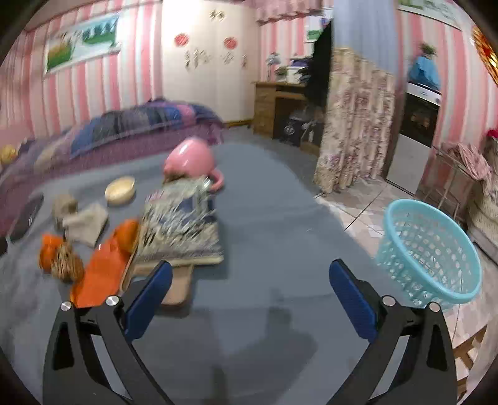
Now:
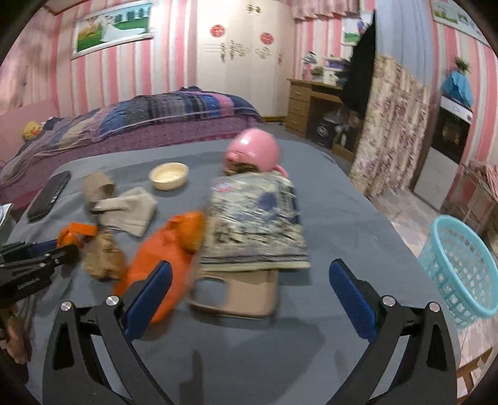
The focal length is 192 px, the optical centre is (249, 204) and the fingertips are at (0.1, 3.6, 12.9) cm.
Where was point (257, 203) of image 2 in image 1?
[178, 208]
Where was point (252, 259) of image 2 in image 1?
[170, 257]
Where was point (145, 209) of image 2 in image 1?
[98, 222]
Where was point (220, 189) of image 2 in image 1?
[152, 198]
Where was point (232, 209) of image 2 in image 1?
[158, 215]
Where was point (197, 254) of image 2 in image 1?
[132, 256]
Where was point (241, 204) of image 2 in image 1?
[165, 210]
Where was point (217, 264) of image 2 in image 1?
[144, 263]
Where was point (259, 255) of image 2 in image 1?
[176, 253]
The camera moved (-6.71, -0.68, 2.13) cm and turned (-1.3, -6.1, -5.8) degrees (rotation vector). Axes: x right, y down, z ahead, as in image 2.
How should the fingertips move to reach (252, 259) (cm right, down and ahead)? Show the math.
Same point in image 1: (170, 257)
Lens distortion: too large to triangulate
Estimated depth ≈ 16.4 cm
Right of the camera = (x - centre x) · depth / focal length = (252 - 249) · 16.4 / 192 = 0.3 cm
Down from the camera = (y - centre y) · depth / focal length = (259 - 204) · 16.4 / 192 = 4.7 cm
From the fingertips = (right, down, depth) - fingertips = (0.3, 4.7, 16.4) - (0.1, 3.6, 12.9) = (0.2, 1.1, 3.5) cm
Would the fingertips close on that exact spot? no
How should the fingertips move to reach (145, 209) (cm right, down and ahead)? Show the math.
Same point in image 1: (98, 222)
Lens distortion: too large to triangulate
Estimated depth ≈ 21.7 cm
Right of the camera ≈ -13.2 cm
Down from the camera ≈ 0.6 cm
From the fingertips = (right, down, depth) - fingertips = (-13.2, 0.6, 21.7) - (0.1, 3.6, 12.9) = (-13.3, -3.0, 8.8) cm
Would the fingertips close on that exact spot? no
